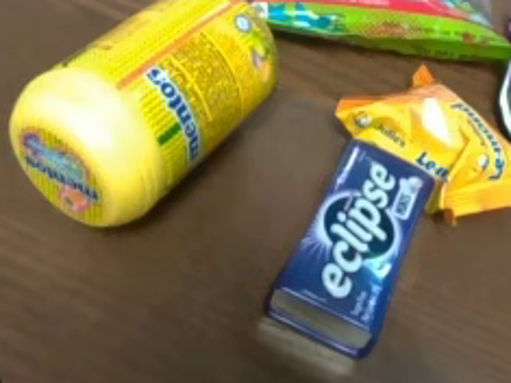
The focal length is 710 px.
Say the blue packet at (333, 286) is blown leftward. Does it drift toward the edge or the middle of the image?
the middle
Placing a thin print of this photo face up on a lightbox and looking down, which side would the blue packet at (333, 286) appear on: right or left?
right
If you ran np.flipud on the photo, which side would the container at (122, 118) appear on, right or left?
left
